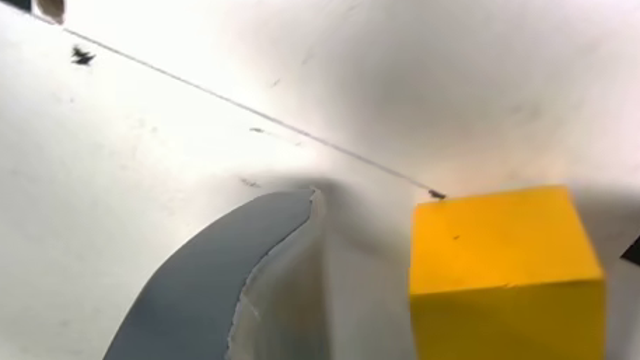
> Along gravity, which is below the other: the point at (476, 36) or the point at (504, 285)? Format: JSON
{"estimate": "point at (476, 36)"}
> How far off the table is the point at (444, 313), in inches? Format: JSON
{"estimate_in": 1.8}
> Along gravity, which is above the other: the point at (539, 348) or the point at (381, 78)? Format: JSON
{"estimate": "point at (539, 348)"}
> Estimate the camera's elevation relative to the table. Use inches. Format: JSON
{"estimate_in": 5.3}
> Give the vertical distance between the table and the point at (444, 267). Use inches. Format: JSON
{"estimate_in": 1.4}
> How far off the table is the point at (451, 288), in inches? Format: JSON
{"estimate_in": 1.7}
